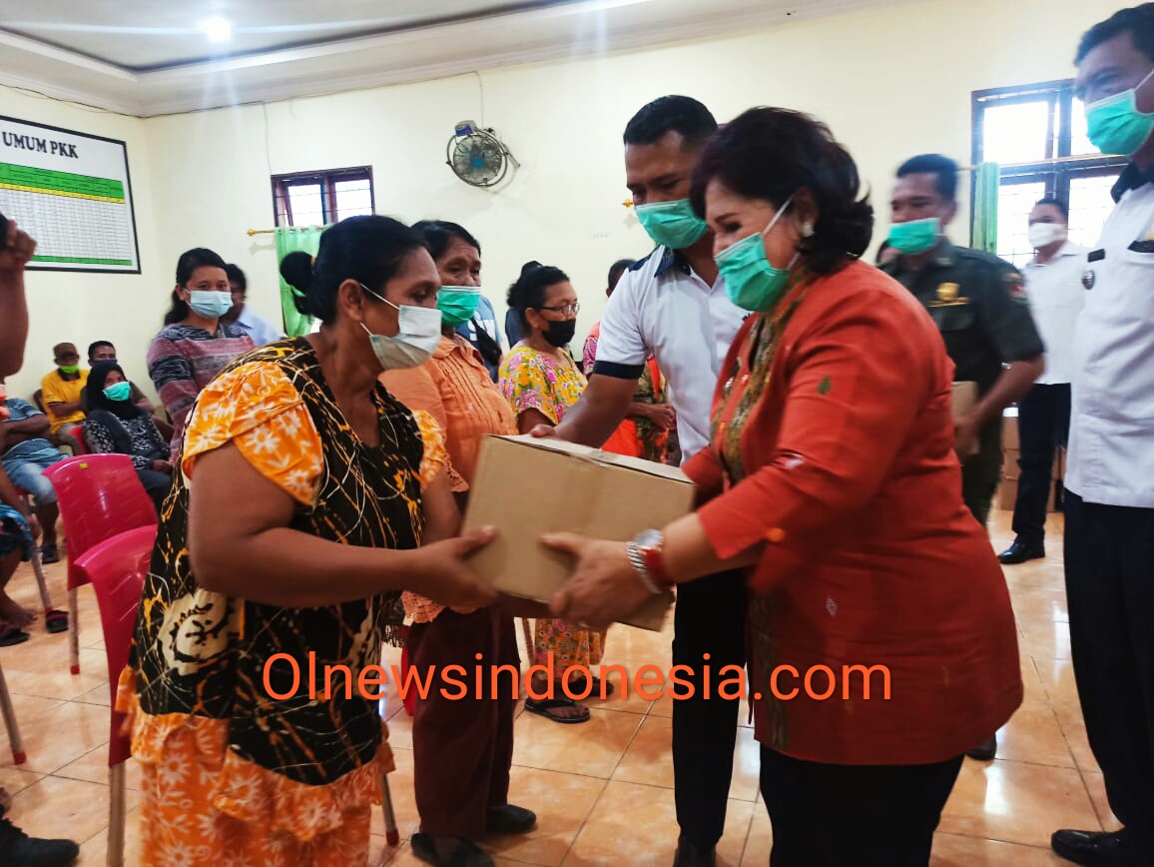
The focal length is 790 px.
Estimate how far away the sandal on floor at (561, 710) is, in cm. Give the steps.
Edge pixels: (524, 709), (589, 712)
Actual size ~ 22.5 cm
Size in pixels = sqrt((589 - 524)**2 + (712 - 709)**2) = 65 px
Depth = focal length * actual size / size in pixels = 790 * 22.5 / 65 = 273.5 cm
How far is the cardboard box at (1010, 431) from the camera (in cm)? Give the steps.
Edge pixels: (1010, 407), (1010, 450)
Actual size ~ 27.2 cm
Size in pixels = 450 - 407 = 43 px
Depth = focal length * actual size / size in pixels = 790 * 27.2 / 43 = 499.7 cm
